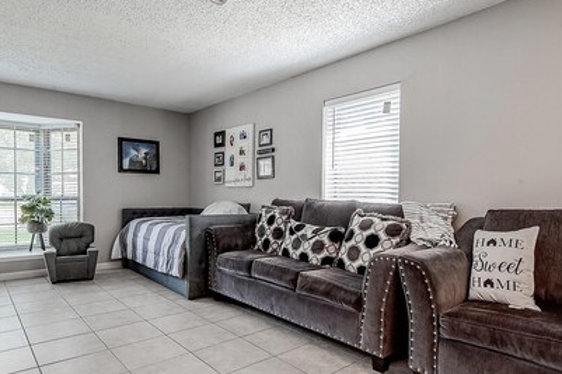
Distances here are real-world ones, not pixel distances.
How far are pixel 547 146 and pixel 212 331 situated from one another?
8.84 ft

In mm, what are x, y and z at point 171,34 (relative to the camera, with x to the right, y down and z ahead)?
(-934, -1305, 3072)

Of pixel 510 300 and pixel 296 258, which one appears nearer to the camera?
pixel 510 300

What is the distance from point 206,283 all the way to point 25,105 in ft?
10.7

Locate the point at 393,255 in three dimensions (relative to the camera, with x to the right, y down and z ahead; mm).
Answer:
(659, 402, 2172)

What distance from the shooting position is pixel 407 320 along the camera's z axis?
2317 millimetres

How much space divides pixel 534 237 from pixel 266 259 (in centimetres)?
192

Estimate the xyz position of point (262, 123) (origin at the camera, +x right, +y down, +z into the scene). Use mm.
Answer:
(-237, -812, 4655)

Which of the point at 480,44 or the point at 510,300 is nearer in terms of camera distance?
the point at 510,300

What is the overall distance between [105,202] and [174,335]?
3077mm

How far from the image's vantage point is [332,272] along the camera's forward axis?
275 centimetres

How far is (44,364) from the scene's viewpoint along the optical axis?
2282 millimetres

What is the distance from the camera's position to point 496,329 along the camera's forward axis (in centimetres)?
176

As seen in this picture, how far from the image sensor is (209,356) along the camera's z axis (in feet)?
7.98

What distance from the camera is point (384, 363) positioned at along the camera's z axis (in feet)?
7.42

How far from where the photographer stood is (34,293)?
3.90m

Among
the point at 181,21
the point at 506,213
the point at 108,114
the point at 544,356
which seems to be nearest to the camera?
the point at 544,356

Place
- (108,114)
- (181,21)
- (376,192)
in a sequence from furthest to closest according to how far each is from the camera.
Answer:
(108,114) > (376,192) > (181,21)

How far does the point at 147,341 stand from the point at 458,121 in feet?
9.32

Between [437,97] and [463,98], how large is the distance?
20 centimetres

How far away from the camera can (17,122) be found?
16.1 feet

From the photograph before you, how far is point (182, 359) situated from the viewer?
238 cm

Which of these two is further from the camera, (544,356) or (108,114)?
(108,114)
